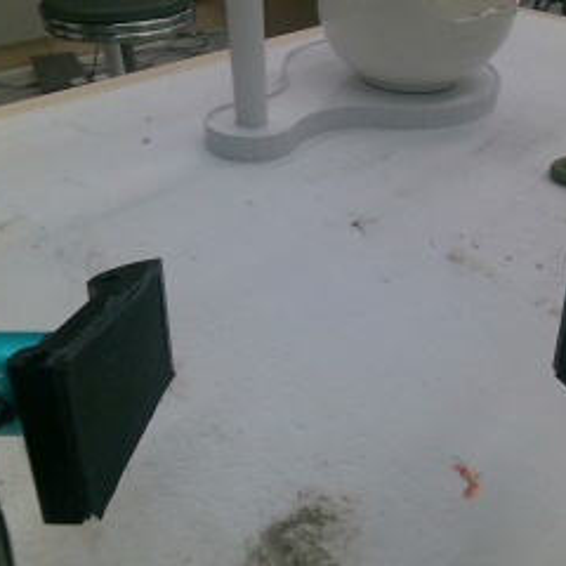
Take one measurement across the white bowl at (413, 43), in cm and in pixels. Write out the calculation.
Actual size ~ 11.1 cm
Opposite edges: (331, 45), (498, 45)
Size in the image = 498 - 331 = 167 px
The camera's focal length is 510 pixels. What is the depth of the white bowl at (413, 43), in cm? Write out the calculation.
Distance from the camera = focal length * actual size / size in the image = 510 * 11.1 / 167 = 33.9 cm
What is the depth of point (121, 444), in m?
0.08
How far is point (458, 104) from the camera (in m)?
0.35
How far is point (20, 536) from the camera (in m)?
0.14
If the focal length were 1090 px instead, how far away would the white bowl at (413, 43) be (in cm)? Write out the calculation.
Distance from the camera = focal length * actual size / size in the image = 1090 * 11.1 / 167 = 72.4 cm
